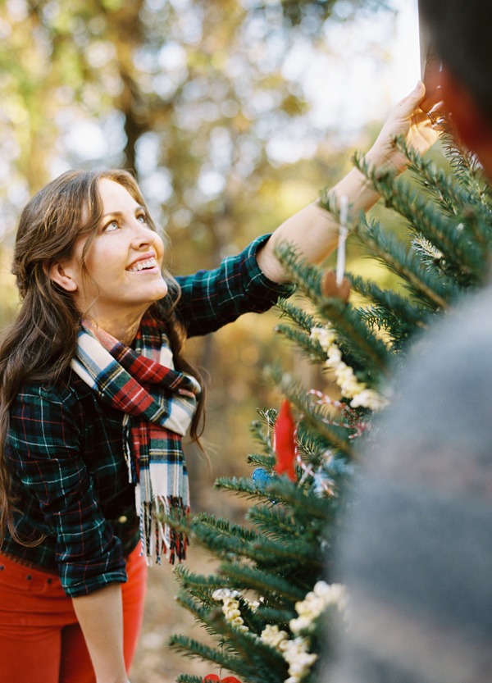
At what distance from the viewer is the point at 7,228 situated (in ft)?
15.0

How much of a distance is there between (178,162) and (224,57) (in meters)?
1.29

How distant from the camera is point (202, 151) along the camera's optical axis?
234 inches

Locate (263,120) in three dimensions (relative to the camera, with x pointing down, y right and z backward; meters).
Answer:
(-2.29, 0.18, -5.80)

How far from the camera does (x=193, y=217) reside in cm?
636

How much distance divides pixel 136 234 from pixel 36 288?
0.28 m

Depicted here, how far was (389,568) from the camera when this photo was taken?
45 cm

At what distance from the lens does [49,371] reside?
1.22 meters

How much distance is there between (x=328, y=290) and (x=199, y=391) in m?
0.97

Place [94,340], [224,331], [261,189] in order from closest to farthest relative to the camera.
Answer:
[94,340] → [261,189] → [224,331]

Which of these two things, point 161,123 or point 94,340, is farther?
point 161,123

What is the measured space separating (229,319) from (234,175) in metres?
4.92

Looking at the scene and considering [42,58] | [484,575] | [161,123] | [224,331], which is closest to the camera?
[484,575]

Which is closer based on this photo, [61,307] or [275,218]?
[61,307]

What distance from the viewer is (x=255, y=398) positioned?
8945 millimetres

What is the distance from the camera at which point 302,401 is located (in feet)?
1.93

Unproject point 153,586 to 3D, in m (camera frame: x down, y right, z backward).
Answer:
(1.92, -0.72, -4.38)

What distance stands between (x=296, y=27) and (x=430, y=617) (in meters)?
5.45

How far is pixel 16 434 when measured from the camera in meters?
1.17

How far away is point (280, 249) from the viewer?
24.1 inches

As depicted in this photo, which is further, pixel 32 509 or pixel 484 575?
pixel 32 509

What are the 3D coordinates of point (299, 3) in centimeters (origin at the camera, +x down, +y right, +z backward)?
(-290, 46, -480)

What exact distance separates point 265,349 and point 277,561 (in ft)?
27.7
